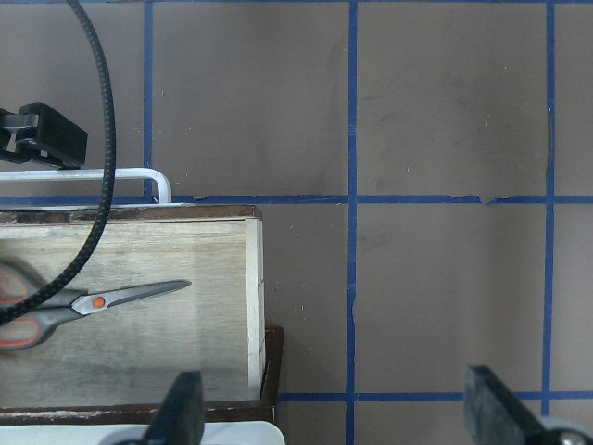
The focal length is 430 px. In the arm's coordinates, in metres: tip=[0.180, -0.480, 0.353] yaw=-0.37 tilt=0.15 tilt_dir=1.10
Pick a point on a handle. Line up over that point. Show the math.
Handle: at (33, 328)
Spot straight below the gripper: (307, 284)
Error right in the image ~ -0.247 m
Error up in the image ~ -0.022 m
Image right, in the arm's axes = (cos(yaw), sin(yaw)) = (cos(-0.37), sin(-0.37)) = (0.932, -0.362)
Image up, in the arm's axes = (-sin(yaw), cos(yaw)) = (0.362, 0.932)
Move = error right * image right + error up * image up = -0.247 * (0.932, -0.362) + (-0.022) * (0.362, 0.932) = (-0.238, 0.069) m
Target = tip + move = (0.180, -0.480) + (-0.238, 0.069) = (-0.058, -0.411) m
Distance to move = sqrt((-0.238)**2 + 0.069**2) = 0.248 m
Lined up before the move (within 0.02 m)? 0.248 >= 0.02, so no
